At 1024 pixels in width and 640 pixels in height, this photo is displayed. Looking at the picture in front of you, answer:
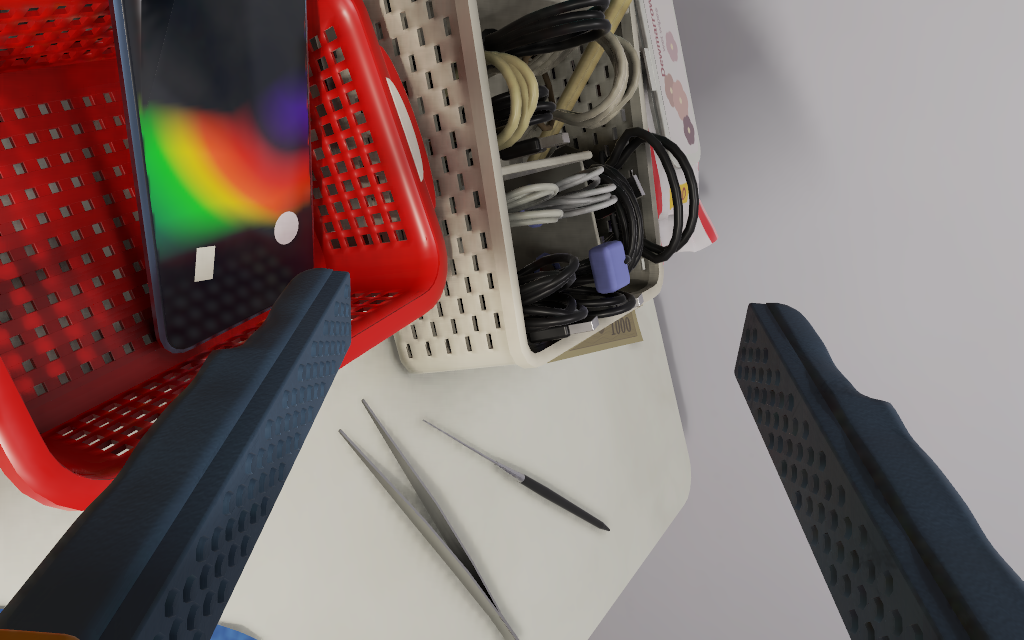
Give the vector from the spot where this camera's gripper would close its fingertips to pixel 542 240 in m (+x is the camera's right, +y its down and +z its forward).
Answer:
(0.009, -0.043, 0.258)

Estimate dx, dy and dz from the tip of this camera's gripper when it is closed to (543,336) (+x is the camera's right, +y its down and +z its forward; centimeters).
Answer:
(0.7, 0.7, 19.4)

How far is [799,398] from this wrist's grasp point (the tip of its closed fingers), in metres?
0.06

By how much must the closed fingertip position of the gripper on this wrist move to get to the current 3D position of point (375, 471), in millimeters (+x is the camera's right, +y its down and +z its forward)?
(-68, 67, 189)

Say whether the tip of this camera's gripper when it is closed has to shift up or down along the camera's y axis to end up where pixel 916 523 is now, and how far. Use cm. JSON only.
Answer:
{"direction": "down", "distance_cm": 2.5}

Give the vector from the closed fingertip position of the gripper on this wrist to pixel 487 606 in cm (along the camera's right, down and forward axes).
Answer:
(-1.9, 14.5, 24.1)

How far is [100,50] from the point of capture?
265mm

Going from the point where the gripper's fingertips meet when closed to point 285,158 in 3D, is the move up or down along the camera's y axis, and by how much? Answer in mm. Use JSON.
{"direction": "up", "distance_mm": 60}

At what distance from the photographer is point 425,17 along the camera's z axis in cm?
32.3

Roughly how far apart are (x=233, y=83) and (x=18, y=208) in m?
0.08

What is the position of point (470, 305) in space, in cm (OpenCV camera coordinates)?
(-1.8, -0.6, 34.8)

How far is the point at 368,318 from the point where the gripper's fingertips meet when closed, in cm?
14.3

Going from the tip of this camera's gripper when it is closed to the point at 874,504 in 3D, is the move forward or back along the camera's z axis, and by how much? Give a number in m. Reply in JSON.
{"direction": "back", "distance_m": 0.063}

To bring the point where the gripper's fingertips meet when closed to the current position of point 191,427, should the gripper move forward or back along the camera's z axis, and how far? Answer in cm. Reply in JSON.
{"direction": "back", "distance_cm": 5.9}

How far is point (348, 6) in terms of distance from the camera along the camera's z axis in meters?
0.30

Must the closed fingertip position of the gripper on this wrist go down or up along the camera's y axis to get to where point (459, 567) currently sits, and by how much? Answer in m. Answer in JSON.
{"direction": "down", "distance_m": 0.120}

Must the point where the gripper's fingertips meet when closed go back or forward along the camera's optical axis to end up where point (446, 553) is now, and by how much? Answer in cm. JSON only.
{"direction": "forward", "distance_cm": 21.8}

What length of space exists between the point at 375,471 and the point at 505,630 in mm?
126

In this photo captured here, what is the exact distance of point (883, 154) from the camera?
67.3 centimetres
